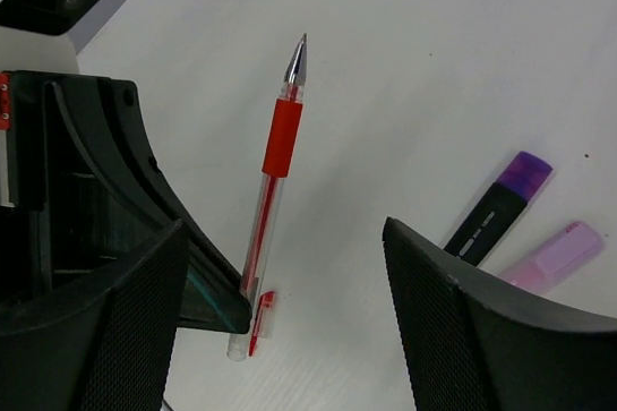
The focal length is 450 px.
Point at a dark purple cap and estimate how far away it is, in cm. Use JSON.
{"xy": [525, 174], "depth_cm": 31.6}
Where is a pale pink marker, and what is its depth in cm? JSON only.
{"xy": [576, 245], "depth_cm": 28.7}
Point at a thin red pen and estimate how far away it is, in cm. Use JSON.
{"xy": [289, 103], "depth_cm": 16.7}
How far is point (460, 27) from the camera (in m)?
0.40
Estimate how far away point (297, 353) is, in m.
0.33
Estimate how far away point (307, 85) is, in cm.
42.6
